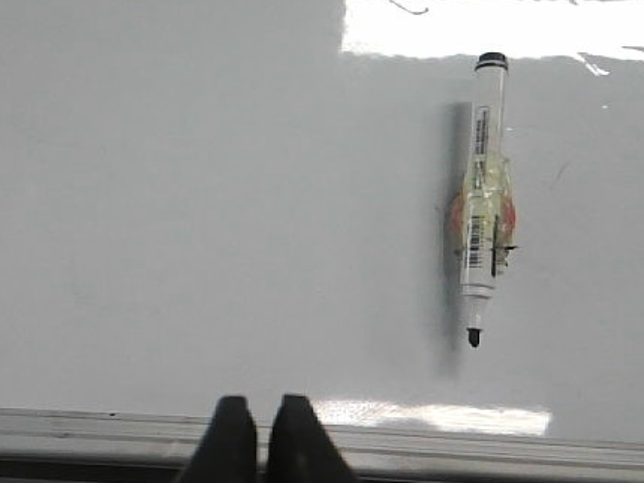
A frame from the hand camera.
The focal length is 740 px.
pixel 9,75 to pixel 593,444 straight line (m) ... 0.32
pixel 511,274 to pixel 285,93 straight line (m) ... 0.14
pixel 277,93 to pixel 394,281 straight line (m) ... 0.11
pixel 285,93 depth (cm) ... 37
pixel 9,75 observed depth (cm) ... 35
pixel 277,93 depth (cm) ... 37
